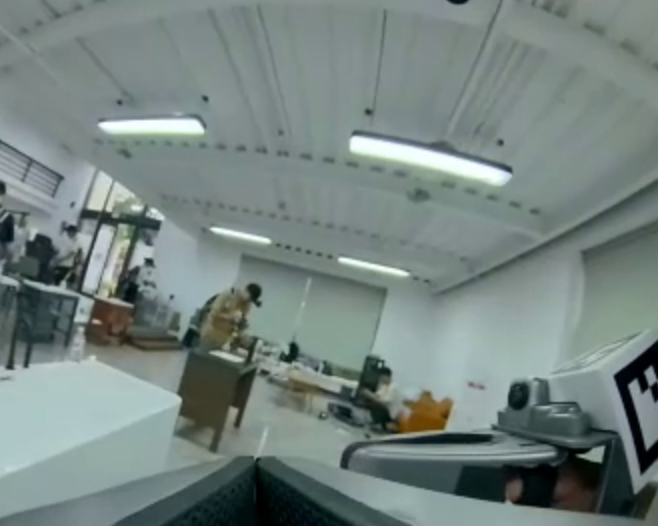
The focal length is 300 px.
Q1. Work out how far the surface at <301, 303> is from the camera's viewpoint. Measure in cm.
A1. ~500.2 centimetres

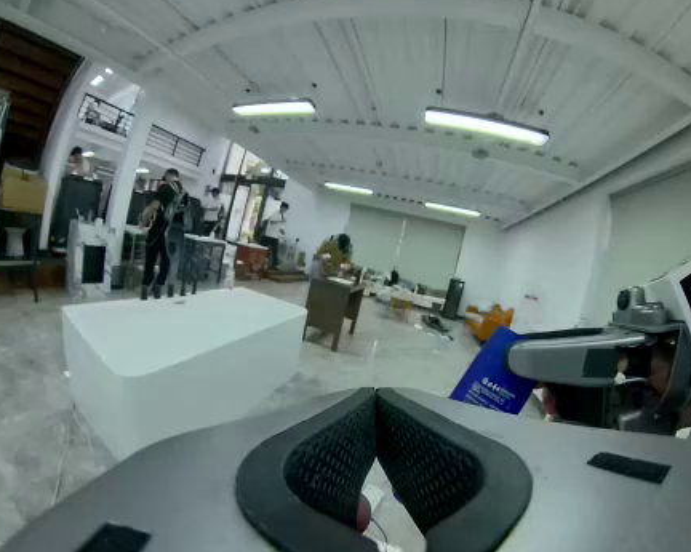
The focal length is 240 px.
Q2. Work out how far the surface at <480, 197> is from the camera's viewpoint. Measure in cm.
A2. ~419.1 centimetres

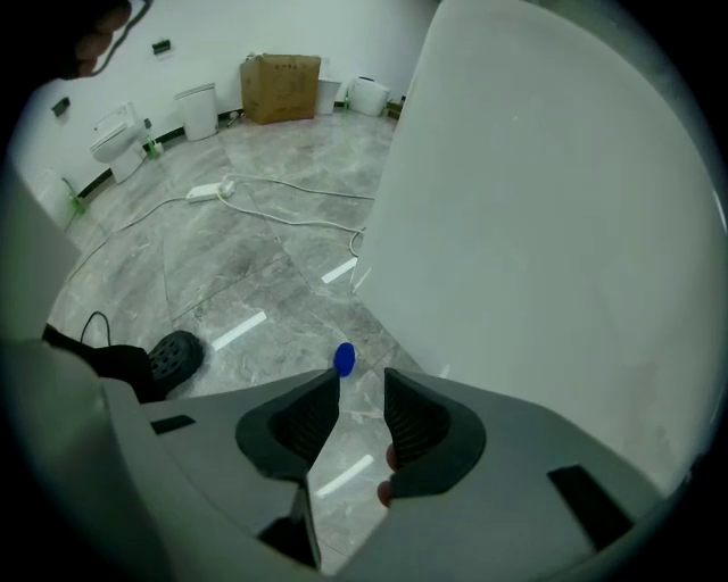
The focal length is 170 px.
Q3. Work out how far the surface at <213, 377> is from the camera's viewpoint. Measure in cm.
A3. ~30.9 centimetres

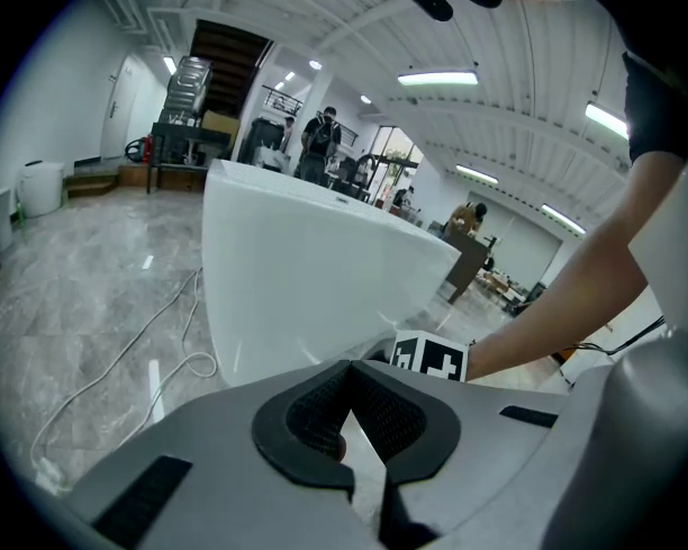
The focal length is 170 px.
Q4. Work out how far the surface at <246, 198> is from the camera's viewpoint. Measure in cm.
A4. ~18.4 centimetres

